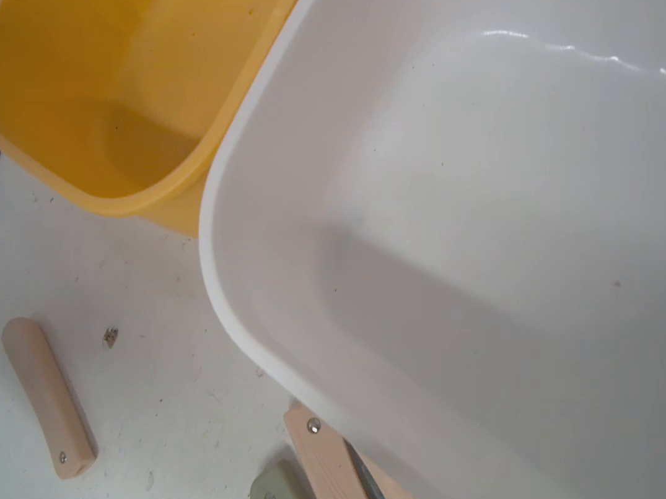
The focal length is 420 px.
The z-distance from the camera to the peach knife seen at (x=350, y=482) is 15.4 cm.
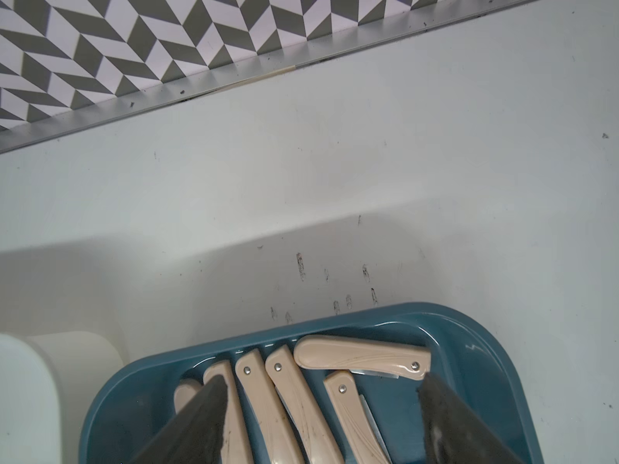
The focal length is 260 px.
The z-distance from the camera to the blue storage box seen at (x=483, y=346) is 14.3 cm.
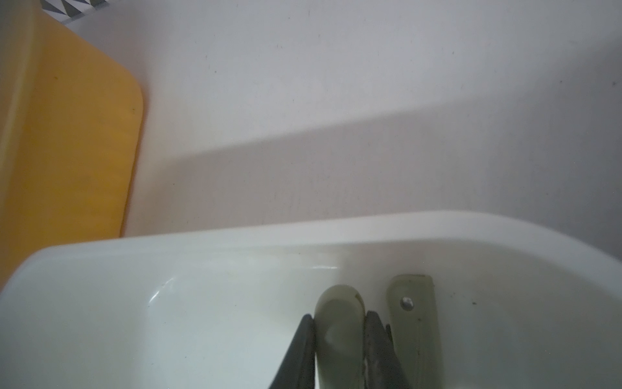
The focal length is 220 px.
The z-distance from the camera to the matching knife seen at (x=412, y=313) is 9.0 cm.
